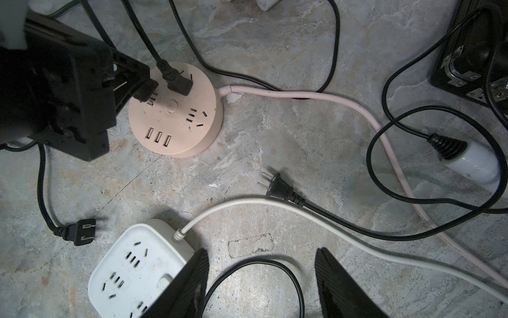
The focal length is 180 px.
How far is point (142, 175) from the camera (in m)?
0.235
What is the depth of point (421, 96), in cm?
23.0
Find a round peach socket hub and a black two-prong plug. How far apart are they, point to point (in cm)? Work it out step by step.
Round peach socket hub: at (175, 123), depth ~ 21.1 cm
Black two-prong plug: at (279, 190), depth ~ 20.8 cm
Difference in the image plane ~ 14.3 cm
Depth difference = 21.1 - 20.8 = 0.3 cm
Straight-line distance = sqrt(difference in the image plane**2 + depth difference**2) = sqrt(14.3**2 + 0.3**2) = 14.3 cm
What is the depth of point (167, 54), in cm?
25.5
